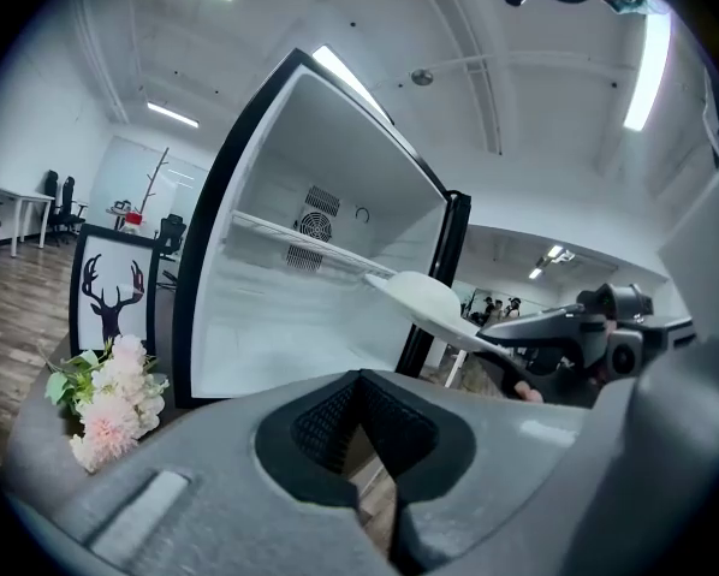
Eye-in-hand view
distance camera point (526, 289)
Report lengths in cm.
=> 356.0 cm.
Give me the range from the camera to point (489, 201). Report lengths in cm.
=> 200.1 cm.
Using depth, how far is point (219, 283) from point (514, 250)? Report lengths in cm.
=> 536.4 cm.
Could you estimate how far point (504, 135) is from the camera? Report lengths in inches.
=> 63.8 in.
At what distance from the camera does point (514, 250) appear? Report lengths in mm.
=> 3639 mm.
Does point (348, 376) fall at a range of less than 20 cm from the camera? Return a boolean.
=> True
